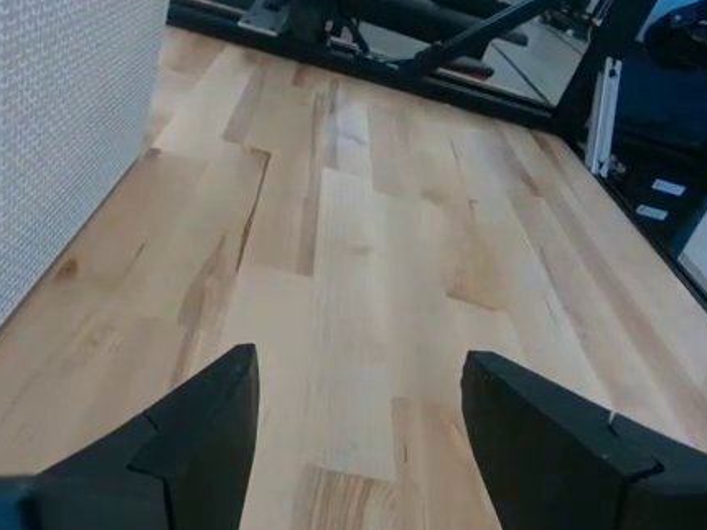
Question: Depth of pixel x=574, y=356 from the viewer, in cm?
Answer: 27.9 cm

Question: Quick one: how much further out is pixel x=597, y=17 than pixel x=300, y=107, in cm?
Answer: 24.9 cm

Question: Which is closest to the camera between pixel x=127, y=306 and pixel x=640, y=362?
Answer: pixel x=127, y=306

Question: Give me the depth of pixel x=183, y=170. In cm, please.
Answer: 30.4 cm

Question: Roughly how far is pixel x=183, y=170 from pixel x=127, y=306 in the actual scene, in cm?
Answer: 11.1 cm

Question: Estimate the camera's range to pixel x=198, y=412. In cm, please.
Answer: 7.3 cm

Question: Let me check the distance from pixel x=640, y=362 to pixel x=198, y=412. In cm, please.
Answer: 27.8 cm

